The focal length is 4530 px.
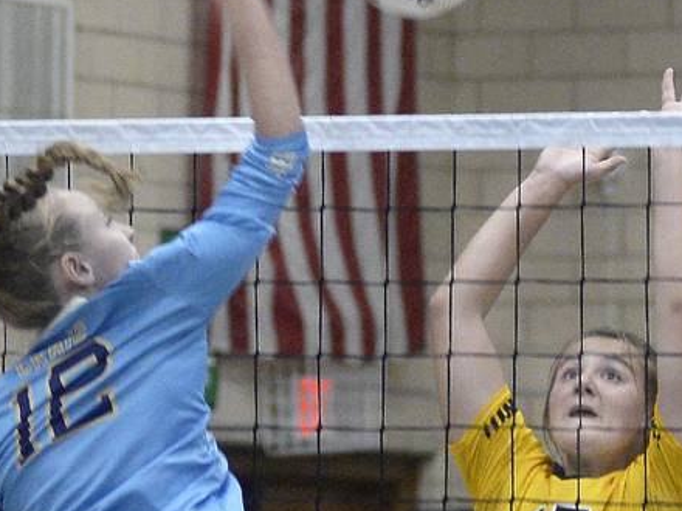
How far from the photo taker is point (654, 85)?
21.4 metres

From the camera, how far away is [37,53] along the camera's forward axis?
19484 millimetres

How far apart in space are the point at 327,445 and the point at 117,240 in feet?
46.9

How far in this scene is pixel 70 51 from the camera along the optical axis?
19673mm

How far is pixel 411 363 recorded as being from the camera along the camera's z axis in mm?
21514

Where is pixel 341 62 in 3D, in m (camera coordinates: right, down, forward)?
(0.00, -0.89, 20.99)

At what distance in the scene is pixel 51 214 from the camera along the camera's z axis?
6465mm

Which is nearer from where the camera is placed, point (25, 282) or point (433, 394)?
point (25, 282)

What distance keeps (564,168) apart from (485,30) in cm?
1326

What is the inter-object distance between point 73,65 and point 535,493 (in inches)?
460

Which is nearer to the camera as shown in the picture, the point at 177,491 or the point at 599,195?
the point at 177,491

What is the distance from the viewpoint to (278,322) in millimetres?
20685

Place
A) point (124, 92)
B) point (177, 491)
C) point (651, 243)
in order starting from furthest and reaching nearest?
point (124, 92)
point (651, 243)
point (177, 491)

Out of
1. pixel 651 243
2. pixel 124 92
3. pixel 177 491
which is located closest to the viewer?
pixel 177 491

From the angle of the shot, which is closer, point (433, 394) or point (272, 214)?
point (272, 214)

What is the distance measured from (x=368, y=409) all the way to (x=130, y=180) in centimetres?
1430

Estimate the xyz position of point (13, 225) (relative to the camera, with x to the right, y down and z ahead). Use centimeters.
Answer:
(-46, -4, 643)

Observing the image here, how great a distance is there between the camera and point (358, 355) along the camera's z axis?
67.2 ft

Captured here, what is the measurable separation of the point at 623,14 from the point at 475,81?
801 mm

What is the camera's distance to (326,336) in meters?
20.7

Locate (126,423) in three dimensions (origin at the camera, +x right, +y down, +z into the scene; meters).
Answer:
(-0.30, 0.24, 6.40)

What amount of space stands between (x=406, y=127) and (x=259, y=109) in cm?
231

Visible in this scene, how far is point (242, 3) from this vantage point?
6424 mm
